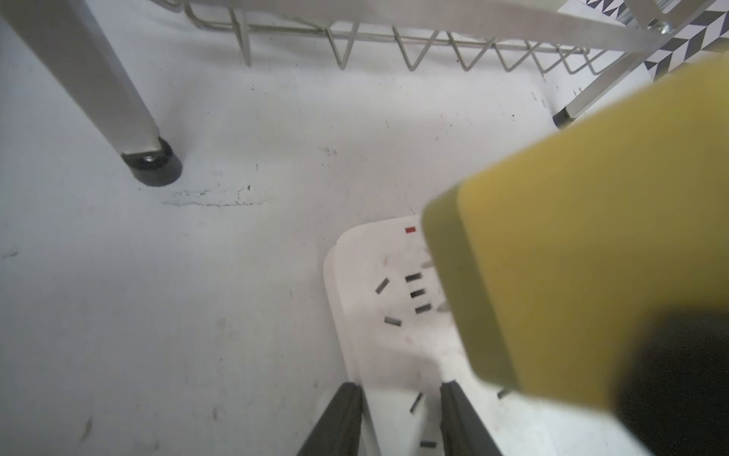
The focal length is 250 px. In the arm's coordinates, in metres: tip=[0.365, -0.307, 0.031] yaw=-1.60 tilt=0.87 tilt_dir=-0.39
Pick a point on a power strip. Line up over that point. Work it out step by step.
Power strip: at (379, 315)
Spot straight below the gripper: (375, 379)
Offset right in the picture ≈ 0.001 m
Offset up in the picture ≈ 0.021 m
Picture right, in the arm's axes = (cos(yaw), sin(yaw)) = (cos(-1.60), sin(-1.60)) = (-0.029, -1.000)
Picture up, in the arm's axes = (-sin(yaw), cos(yaw)) = (1.000, -0.029)
Move = offset right × picture right + offset up × picture up = 0.001 × (-0.029, -1.000) + 0.021 × (1.000, -0.029) = (0.021, -0.002) m
Target = tip + move = (0.365, -0.307) + (0.021, -0.002) = (0.386, -0.309) m
Length of the move = √(0.021² + (-0.002)²) = 0.021 m
Already lined up (within 0.02 m)? 0.021 ≥ 0.02, so no
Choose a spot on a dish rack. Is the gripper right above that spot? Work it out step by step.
Dish rack: at (103, 86)
Spot straight below the gripper: (375, 379)
Offset right in the picture ≈ -0.086 m
Offset up in the picture ≈ 0.073 m
Picture right, in the arm's axes = (cos(yaw), sin(yaw)) = (cos(-1.60), sin(-1.60)) = (-0.029, -1.000)
Picture up, in the arm's axes = (-sin(yaw), cos(yaw)) = (1.000, -0.029)
Move = offset right × picture right + offset up × picture up = -0.086 × (-0.029, -1.000) + 0.073 × (1.000, -0.029) = (0.075, 0.084) m
Target = tip + move = (0.365, -0.307) + (0.075, 0.084) = (0.440, -0.223) m
Length of the move = √(0.075² + 0.084²) = 0.113 m
Lined up (within 0.02 m)? 0.113 ≥ 0.02, so no
